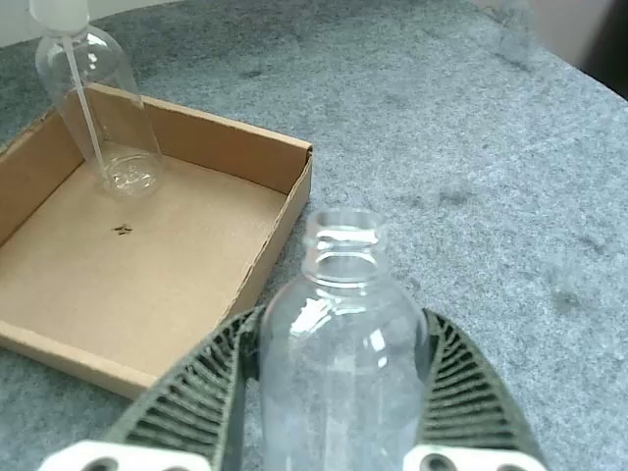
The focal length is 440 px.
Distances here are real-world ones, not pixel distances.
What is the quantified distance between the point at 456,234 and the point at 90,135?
21.5 cm

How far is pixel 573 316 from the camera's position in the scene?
242 mm

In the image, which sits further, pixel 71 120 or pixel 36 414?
pixel 71 120

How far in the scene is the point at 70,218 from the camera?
0.26 m

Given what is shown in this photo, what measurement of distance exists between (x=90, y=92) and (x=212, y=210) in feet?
0.29

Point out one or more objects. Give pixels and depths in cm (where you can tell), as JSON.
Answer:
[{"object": "cardboard box", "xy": [282, 228], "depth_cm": 23.8}, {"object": "bare-necked clear bottle", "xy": [339, 384]}]

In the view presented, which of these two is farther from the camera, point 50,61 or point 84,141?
point 84,141

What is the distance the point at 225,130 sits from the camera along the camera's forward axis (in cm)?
26.3

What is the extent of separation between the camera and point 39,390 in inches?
8.12

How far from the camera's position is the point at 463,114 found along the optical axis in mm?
342

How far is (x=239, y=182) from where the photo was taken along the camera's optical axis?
287 mm

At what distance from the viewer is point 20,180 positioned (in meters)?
0.25

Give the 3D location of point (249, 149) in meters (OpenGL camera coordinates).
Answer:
(-0.046, 0.052, -0.267)

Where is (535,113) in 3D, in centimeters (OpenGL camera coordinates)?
(16.4, 9.6, -34.7)

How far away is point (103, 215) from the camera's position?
0.874 ft

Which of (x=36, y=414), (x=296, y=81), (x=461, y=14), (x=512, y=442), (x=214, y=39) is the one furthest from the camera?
(x=461, y=14)

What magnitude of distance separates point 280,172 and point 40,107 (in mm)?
194
